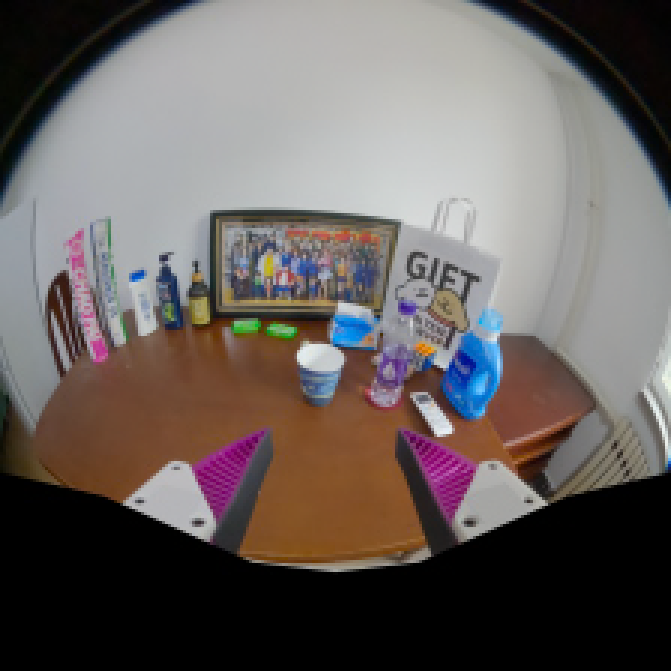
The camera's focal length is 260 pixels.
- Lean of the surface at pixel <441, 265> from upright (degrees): 0
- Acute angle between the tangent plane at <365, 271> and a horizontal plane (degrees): 79
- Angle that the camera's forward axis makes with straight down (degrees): 59
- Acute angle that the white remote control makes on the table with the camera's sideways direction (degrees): 81
